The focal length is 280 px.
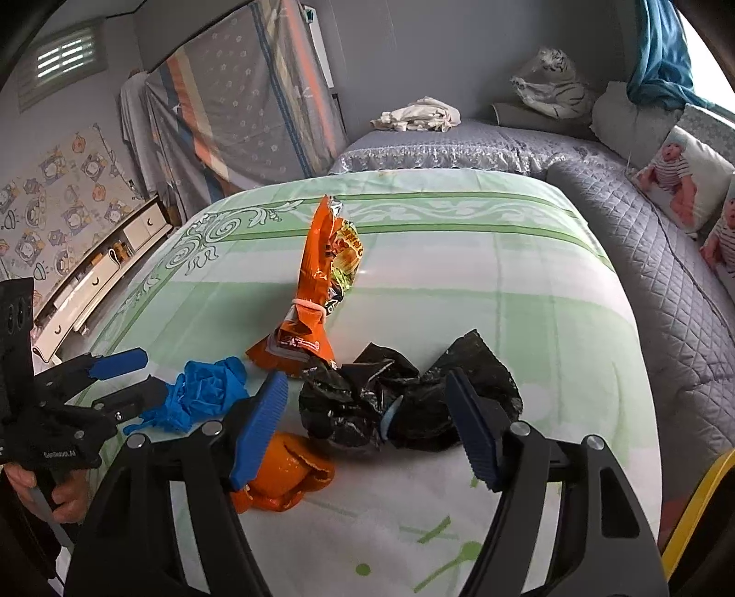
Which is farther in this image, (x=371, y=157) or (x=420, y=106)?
(x=420, y=106)

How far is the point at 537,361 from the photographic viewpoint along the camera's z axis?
158 millimetres

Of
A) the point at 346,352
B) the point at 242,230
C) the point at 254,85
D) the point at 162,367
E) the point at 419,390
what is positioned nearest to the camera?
the point at 419,390

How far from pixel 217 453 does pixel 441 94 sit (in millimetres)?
2122

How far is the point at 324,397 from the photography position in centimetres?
13.1

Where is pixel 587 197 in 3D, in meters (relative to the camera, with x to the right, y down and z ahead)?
(0.631, -0.290, 0.591)

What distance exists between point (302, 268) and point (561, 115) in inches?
75.15

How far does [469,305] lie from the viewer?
208 millimetres

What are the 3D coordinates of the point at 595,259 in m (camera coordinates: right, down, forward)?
(0.238, -0.041, 0.223)

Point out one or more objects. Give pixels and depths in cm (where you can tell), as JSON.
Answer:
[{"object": "crumpled black wrapper", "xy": [404, 404], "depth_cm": 13.1}, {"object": "striped sheet", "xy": [239, 106], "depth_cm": 142.9}, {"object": "tied orange snack bag", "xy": [322, 294], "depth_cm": 20.6}, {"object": "orange peel", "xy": [280, 478], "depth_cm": 11.5}, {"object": "yellow-rimmed bin", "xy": [703, 501]}]

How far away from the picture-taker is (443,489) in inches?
4.67

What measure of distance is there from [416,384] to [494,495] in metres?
0.077

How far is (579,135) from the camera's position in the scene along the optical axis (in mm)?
1154

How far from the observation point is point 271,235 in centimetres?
36.4

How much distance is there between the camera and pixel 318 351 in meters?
0.173

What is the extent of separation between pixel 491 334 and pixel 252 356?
0.605 ft

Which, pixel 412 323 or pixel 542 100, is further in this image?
pixel 542 100

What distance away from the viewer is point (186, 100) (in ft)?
4.617
